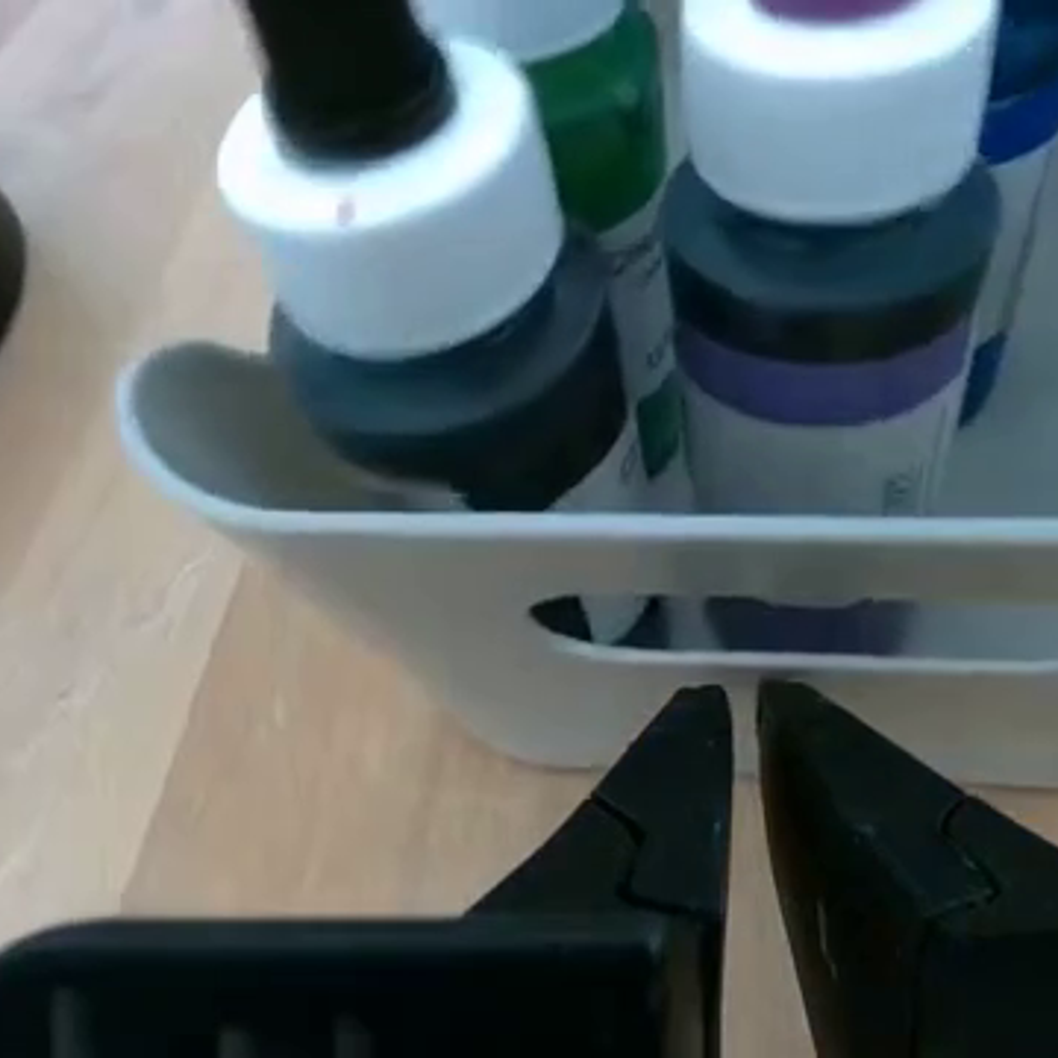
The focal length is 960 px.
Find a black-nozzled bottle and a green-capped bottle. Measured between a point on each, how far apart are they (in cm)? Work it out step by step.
Black-nozzled bottle: at (445, 339), depth ≈ 8.4 cm
Green-capped bottle: at (583, 42), depth ≈ 9.5 cm
Difference across the image ≈ 3.4 cm
Depth difference = 9.5 - 8.4 = 1.1 cm
Straight-line distance = sqrt(difference across the image^2 + depth difference^2) = sqrt(3.4^2 + 1.1^2) = 3.6 cm
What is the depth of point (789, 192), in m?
0.09
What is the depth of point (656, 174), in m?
0.11
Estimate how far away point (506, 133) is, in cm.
7.6
